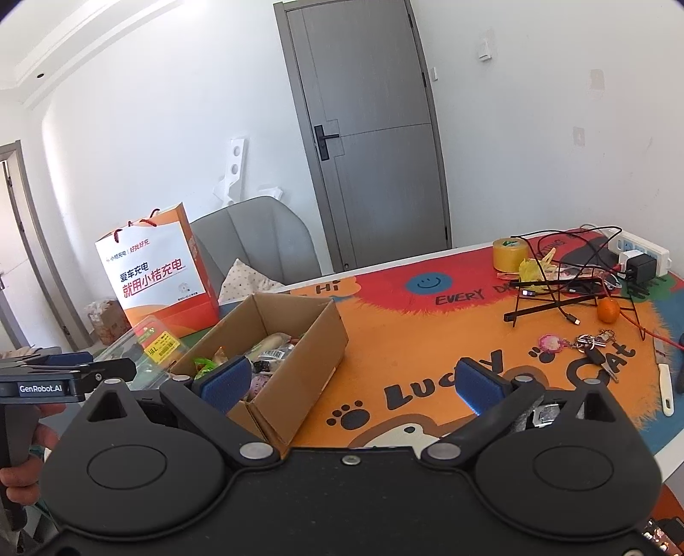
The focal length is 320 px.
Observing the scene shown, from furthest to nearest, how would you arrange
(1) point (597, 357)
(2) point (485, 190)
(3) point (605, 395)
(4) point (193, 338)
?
(2) point (485, 190) > (4) point (193, 338) > (1) point (597, 357) > (3) point (605, 395)

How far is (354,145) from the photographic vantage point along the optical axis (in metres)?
1.95

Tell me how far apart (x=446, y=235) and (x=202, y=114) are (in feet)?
6.32

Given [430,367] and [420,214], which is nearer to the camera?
[430,367]

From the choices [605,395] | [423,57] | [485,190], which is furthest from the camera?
[423,57]

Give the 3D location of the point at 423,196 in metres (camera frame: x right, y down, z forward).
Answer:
(0.500, -0.596, 2.128)

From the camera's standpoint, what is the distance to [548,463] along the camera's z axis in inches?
1.81

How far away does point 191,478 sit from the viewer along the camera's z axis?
4.4cm

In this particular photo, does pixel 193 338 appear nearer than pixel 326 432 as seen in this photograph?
No

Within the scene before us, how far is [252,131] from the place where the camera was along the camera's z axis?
1.84 meters

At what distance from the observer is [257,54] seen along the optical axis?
1.62m

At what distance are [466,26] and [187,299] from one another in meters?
1.55

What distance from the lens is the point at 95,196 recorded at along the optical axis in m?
1.84

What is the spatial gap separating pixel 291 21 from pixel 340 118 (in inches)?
30.94

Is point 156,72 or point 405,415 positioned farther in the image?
point 156,72

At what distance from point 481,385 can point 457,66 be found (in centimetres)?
173.7

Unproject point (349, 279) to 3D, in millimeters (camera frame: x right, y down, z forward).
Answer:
(-4, -7, 735)

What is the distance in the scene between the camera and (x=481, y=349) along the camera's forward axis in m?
0.44

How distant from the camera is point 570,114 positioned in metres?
0.69

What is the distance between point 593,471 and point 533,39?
3.894 ft

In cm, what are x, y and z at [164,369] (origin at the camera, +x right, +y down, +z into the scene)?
(-32.0, 15.0, 46.5)

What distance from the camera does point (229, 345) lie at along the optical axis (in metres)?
0.46

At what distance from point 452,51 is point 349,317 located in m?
1.54
